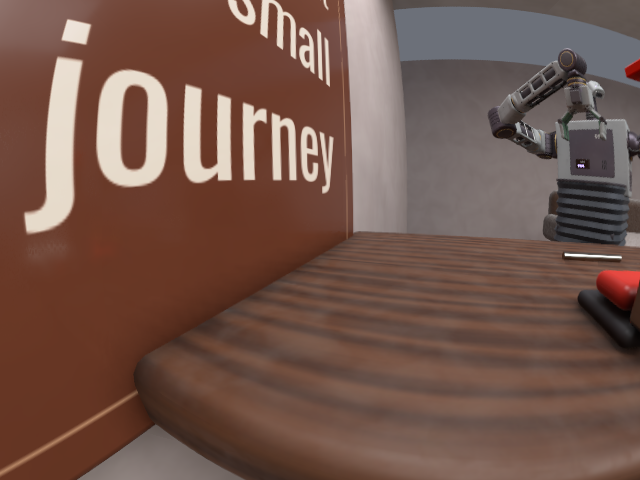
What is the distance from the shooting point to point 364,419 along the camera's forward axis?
0.133 metres

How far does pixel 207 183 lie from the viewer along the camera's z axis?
0.251 m

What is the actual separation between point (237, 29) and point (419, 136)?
15.111ft

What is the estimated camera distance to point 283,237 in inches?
15.46

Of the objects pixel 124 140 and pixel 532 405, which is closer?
pixel 532 405

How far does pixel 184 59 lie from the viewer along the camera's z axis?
0.651ft

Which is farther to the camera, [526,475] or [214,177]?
[214,177]

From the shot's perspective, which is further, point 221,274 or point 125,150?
point 221,274

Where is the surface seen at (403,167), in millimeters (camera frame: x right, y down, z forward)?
(774, -672, 2442)

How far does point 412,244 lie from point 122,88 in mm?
575

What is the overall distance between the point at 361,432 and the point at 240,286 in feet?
0.728

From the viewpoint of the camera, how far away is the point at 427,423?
0.124m

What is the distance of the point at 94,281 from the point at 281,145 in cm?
29.4

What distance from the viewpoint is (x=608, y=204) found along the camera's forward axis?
1.932 feet

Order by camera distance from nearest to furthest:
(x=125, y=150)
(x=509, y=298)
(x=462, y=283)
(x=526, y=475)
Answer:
(x=526, y=475), (x=125, y=150), (x=509, y=298), (x=462, y=283)

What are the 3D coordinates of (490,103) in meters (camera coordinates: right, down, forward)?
(2.829, -2.265, 3.625)

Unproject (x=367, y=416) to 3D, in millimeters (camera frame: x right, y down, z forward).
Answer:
(27, 101, 135)

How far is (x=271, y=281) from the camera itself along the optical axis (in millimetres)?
368

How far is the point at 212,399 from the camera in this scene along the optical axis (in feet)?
0.488

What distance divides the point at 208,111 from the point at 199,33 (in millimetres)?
87

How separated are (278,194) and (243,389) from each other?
0.877 feet

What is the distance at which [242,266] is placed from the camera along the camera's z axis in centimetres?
31.0

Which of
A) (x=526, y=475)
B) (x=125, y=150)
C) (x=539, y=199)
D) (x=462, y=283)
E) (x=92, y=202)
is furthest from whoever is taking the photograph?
(x=539, y=199)
